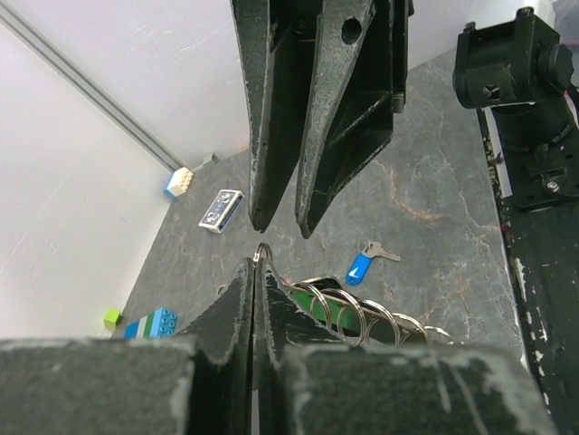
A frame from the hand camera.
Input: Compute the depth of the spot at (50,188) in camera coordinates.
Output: 75.9cm
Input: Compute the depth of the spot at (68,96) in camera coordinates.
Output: 84.2cm
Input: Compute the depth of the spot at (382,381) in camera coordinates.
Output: 3.2cm
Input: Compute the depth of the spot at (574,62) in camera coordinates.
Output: 48.8cm
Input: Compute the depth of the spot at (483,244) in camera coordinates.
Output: 41.8cm
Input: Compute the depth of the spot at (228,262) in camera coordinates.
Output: 66.7cm
